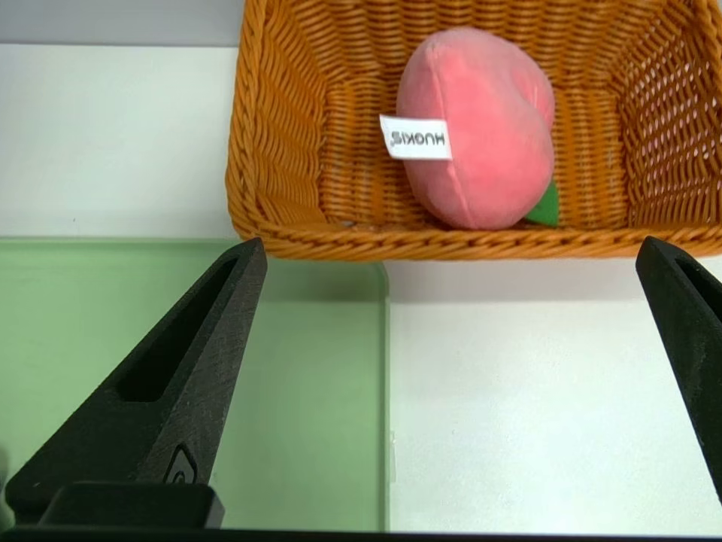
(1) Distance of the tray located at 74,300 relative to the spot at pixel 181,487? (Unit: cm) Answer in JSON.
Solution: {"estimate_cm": 33.8}
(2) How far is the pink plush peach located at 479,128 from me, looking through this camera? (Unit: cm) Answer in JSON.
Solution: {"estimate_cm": 24.3}
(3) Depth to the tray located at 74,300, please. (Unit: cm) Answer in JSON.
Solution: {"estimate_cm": 35.1}
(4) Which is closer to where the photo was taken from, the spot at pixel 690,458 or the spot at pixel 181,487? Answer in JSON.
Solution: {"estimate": "spot at pixel 181,487"}
